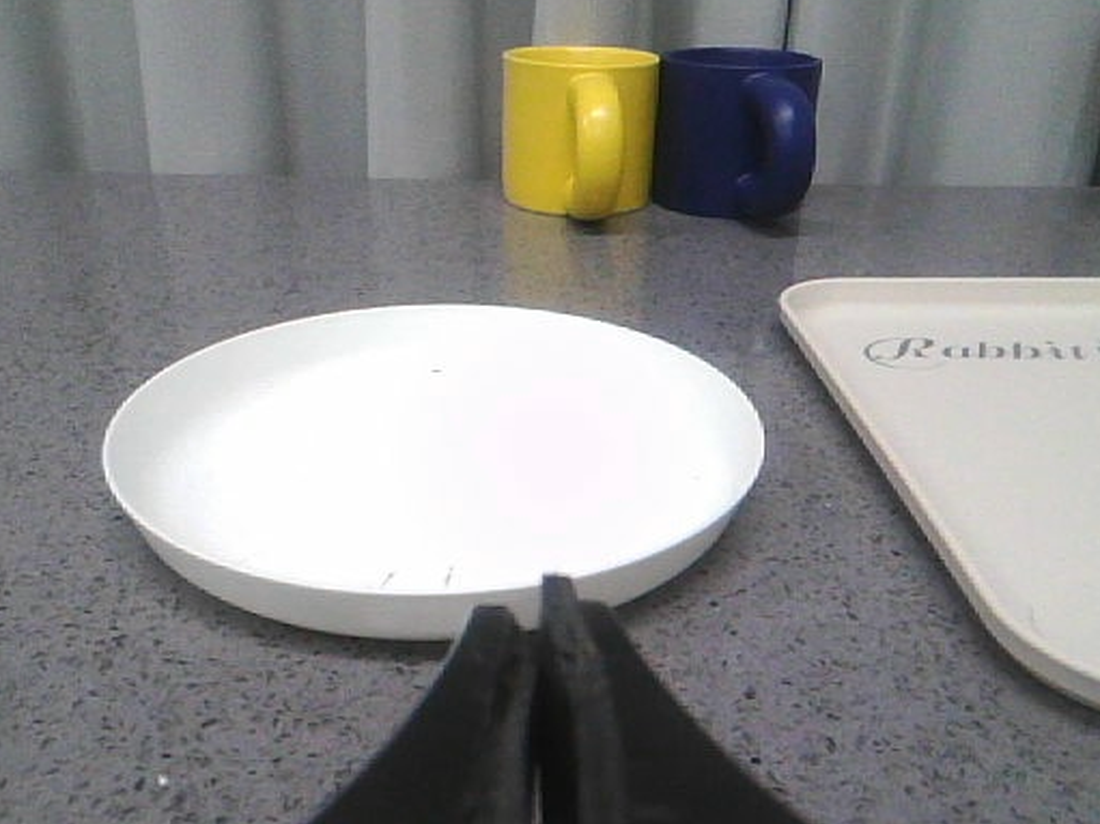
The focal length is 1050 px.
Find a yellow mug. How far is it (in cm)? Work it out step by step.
Location: (577, 104)
Opposite edges: (504, 130), (653, 134)
Size in pixels = sqrt((653 - 504)^2 + (134 - 130)^2) = 149 px
Physical size ≈ 8.2 cm
Distance from the camera = focal length * physical size / size in pixels = 1050 * 8.2 / 149 = 57.8 cm
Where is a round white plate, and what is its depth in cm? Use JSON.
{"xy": [386, 470], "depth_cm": 31.7}
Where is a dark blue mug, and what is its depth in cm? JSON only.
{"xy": [735, 110], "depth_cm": 55.8}
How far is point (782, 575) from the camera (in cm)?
27.1
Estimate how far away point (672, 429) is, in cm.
33.7
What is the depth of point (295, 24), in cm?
64.6
